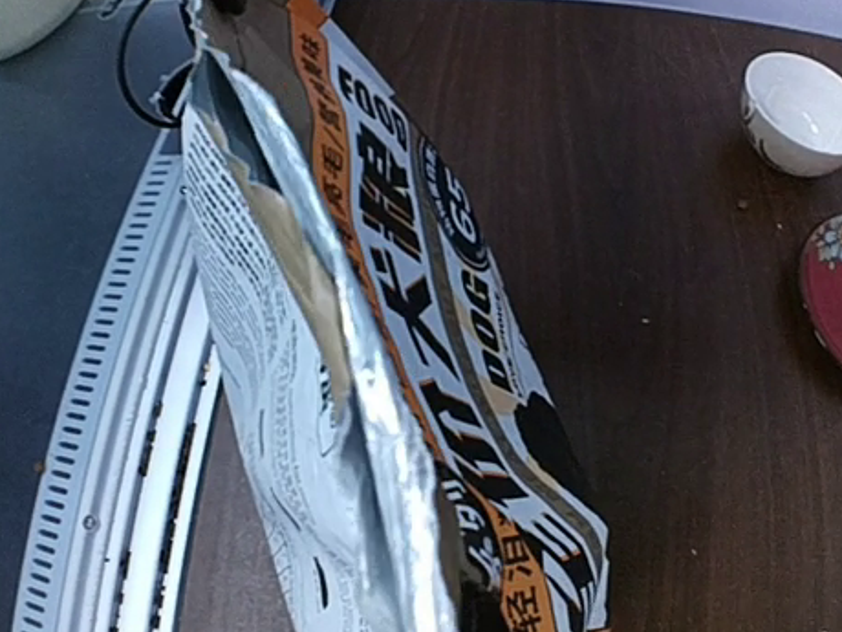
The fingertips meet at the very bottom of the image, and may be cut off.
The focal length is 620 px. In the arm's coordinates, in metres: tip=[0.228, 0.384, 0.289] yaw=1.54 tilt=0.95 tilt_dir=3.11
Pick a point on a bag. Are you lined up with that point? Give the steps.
Bag: at (427, 512)
Where the gripper would land if it went straight down: (456, 619)
Gap right in the image: about -0.003 m
Gap up in the image: about 0.012 m
Image right, in the arm's axes = (cos(yaw), sin(yaw)) = (cos(1.54), sin(1.54)) = (0.031, 1.000)
Image up, in the arm's axes = (-sin(yaw), cos(yaw)) = (-1.000, 0.031)
Move = gap right * image right + gap up * image up = -0.003 * (0.031, 1.000) + 0.012 * (-1.000, 0.031) = (-0.012, -0.003) m
New position = tip + move = (0.228, 0.384) + (-0.012, -0.003) = (0.216, 0.381) m
Length of the move = sqrt((-0.012)^2 + (-0.003)^2) = 0.012 m
Lined up (within 0.02 m)? 0.012 < 0.02, so yes
